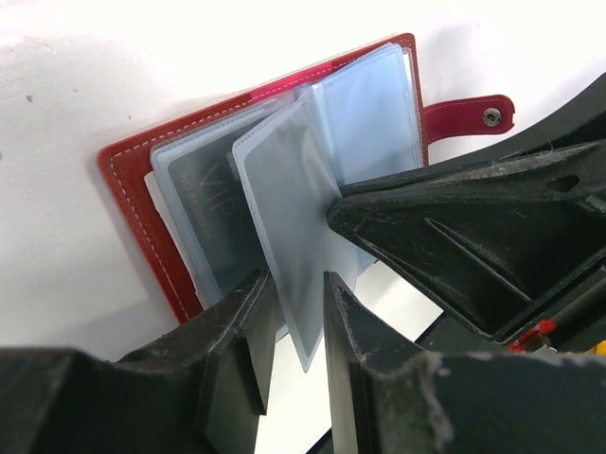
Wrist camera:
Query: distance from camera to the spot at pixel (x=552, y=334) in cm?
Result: ~15.0 centimetres
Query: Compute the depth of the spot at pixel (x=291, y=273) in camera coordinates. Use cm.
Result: ~15.0 centimetres
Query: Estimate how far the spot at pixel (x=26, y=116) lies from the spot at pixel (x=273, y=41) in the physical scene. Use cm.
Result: ~8.7 centimetres
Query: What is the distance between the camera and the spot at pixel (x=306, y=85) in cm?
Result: ~16.4 centimetres
